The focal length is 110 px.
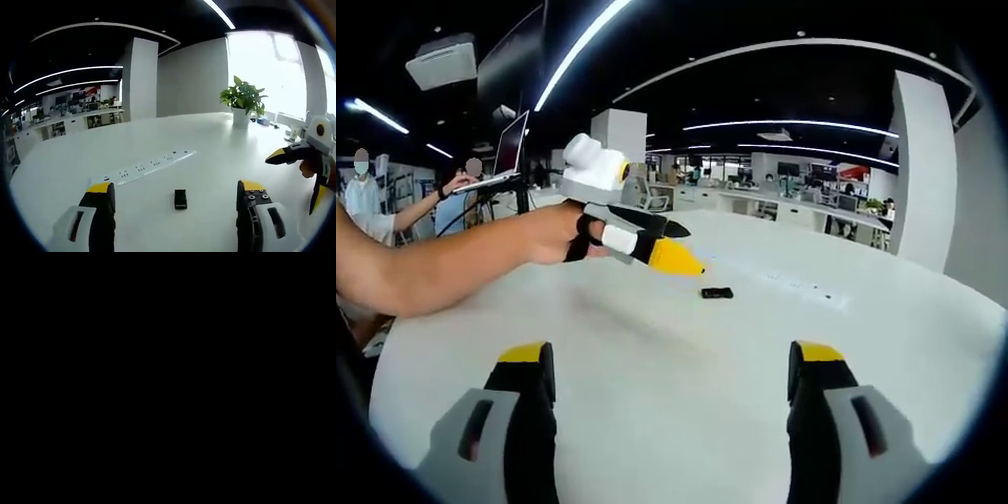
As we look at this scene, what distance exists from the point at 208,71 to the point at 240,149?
7.898 feet

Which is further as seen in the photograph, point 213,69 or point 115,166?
point 213,69

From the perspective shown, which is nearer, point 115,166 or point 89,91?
point 115,166

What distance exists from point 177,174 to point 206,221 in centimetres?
12.9

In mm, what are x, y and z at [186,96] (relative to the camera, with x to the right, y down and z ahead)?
(360, -922, 2778)

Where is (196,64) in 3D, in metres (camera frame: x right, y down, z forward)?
(0.590, -1.660, 2.354)

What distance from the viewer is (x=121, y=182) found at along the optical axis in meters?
0.198

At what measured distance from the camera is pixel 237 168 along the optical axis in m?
0.245

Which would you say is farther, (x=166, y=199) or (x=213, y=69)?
(x=213, y=69)

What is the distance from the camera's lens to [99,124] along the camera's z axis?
2984 millimetres

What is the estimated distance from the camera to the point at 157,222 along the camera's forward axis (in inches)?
4.76

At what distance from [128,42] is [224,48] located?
2124 millimetres

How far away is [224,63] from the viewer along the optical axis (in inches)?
74.29

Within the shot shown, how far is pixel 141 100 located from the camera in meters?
2.103

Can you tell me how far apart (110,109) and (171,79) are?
190.6 centimetres

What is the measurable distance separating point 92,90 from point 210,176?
599.1 centimetres

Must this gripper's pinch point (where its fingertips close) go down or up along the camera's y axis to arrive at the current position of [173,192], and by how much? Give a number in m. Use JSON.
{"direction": "down", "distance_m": 0.062}

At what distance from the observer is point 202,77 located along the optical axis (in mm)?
2319

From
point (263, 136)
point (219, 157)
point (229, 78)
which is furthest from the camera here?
point (229, 78)

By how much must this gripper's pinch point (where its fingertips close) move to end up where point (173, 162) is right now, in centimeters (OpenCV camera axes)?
(0.4, 3.1, 16.0)

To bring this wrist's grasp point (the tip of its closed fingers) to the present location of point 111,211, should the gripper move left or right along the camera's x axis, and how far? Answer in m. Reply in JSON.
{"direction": "left", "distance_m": 0.049}

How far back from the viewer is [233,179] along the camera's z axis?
206mm

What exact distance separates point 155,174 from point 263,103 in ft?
2.589

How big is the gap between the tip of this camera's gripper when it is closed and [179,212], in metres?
0.078

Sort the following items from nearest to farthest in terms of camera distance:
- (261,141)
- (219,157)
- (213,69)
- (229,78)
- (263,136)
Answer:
1. (219,157)
2. (261,141)
3. (263,136)
4. (229,78)
5. (213,69)

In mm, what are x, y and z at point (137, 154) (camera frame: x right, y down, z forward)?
(-107, 70, 319)

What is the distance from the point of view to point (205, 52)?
6.863 ft
